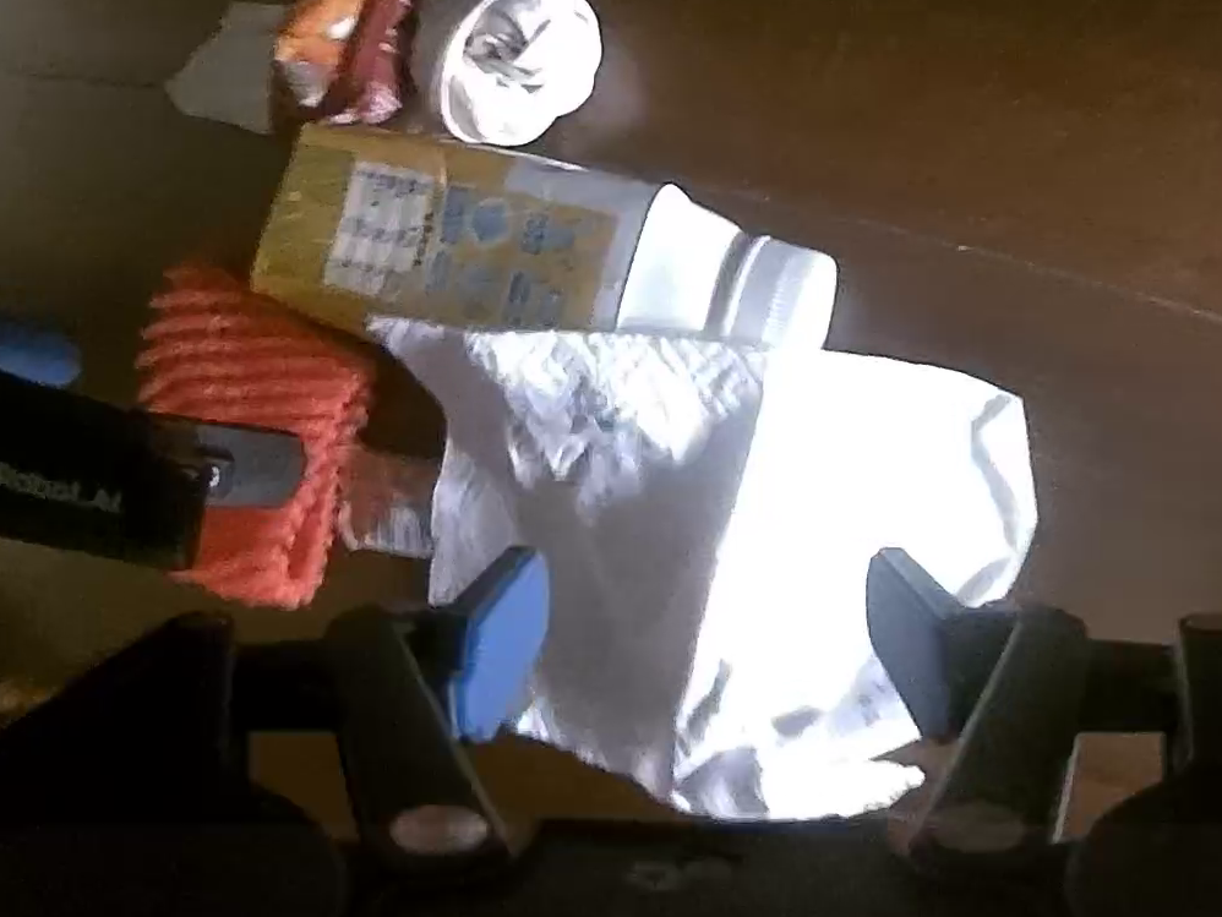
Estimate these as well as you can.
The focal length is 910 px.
1. The bottle seen at 380,225: how wide in meters? Roughly is fine.
Around 0.04m.
